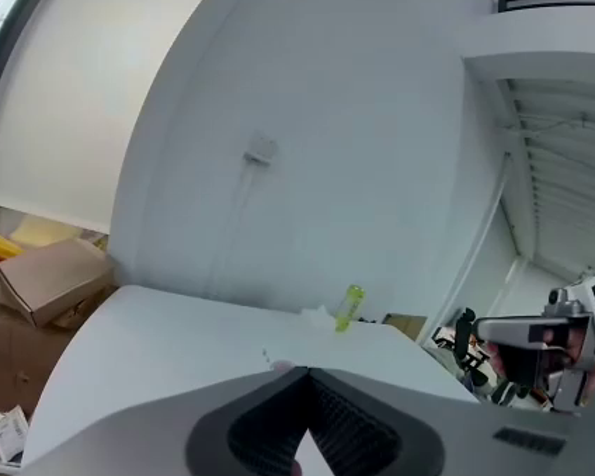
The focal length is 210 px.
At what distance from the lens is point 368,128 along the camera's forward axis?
2.572ft

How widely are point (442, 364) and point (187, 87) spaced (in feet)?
6.941

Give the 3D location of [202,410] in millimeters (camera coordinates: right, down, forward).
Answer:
(-29, 50, 48)

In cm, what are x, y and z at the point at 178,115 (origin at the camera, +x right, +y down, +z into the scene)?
(-32.4, -34.5, 51.8)

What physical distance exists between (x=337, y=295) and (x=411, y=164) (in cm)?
73.5

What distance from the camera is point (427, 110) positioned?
88.8 cm

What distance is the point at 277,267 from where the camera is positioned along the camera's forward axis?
78.7 cm

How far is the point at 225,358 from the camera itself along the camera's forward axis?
40.8 centimetres

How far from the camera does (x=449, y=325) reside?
8.425 feet

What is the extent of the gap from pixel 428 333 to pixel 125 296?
2.285 metres

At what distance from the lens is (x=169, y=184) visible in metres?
0.559

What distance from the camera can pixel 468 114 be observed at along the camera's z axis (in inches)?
41.06

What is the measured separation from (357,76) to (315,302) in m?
0.938

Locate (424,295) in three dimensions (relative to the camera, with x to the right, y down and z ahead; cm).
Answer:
(97.2, 41.8, 141.5)

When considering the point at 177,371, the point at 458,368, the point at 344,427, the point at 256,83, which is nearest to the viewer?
the point at 344,427

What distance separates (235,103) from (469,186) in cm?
157.9

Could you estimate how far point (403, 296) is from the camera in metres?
1.258

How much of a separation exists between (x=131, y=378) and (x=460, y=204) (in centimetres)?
184.2

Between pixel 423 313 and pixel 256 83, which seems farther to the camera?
pixel 423 313

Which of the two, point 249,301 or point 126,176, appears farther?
point 249,301

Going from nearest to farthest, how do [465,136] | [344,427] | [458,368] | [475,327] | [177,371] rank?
1. [344,427]
2. [475,327]
3. [177,371]
4. [465,136]
5. [458,368]

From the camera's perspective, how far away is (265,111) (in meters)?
0.617

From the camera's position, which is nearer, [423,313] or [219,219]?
[219,219]
